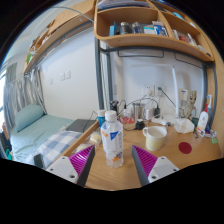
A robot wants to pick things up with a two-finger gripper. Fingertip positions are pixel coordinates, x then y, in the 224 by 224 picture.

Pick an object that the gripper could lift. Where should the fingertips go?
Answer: [[98, 127], [118, 119]]

